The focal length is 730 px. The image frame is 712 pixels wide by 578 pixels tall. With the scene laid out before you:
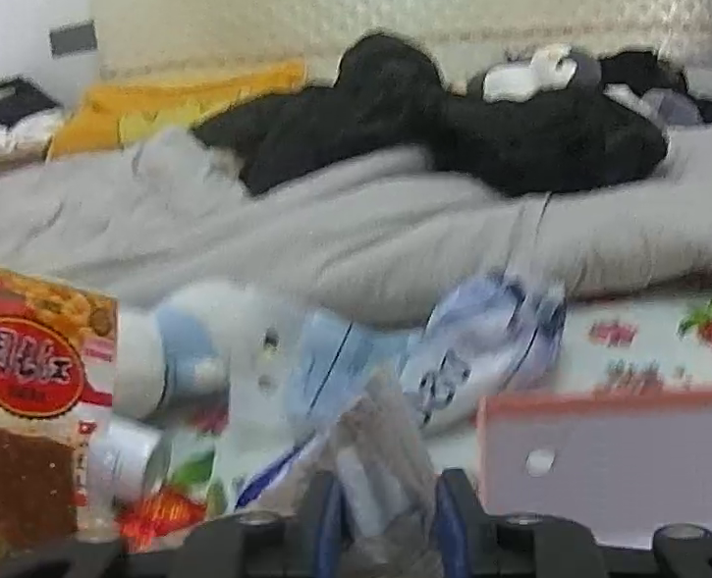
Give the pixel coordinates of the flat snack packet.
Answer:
[14,412]

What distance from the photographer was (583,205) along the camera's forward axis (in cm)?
80.2

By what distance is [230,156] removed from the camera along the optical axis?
4.024 feet

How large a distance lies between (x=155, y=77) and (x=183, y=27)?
0.166 metres

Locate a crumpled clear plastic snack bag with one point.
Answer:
[377, 481]

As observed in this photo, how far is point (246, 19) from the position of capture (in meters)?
1.921

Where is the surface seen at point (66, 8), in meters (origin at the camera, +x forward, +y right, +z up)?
(2.057, -0.919, 0.890)

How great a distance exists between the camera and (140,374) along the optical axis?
60.2cm

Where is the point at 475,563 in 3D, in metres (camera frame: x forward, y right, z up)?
(0.090, 0.016, -0.036)

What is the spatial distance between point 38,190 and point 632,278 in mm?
1057

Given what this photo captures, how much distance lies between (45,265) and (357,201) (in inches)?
17.44

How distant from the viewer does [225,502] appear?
1.779ft

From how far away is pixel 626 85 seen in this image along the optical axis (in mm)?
1476

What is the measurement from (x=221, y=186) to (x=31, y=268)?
30.5cm

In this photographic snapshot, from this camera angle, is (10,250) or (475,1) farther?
(475,1)

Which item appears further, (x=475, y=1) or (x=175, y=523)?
(x=475, y=1)

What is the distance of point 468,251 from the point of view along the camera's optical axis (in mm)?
760

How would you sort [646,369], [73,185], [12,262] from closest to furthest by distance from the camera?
1. [646,369]
2. [12,262]
3. [73,185]

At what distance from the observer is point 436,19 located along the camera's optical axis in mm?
1873
